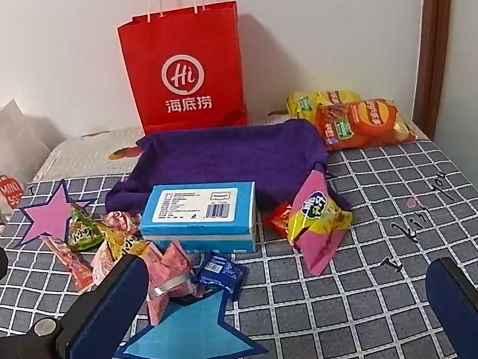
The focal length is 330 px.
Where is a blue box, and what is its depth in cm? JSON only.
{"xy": [205, 216], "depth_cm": 41.4}
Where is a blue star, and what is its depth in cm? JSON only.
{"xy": [194, 336], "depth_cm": 32.4}
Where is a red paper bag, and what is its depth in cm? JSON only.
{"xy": [181, 55], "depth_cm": 57.1}
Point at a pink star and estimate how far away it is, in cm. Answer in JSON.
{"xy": [49, 218], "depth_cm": 48.3}
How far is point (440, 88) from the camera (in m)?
0.78
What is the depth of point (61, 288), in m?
0.36
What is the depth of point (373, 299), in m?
0.36
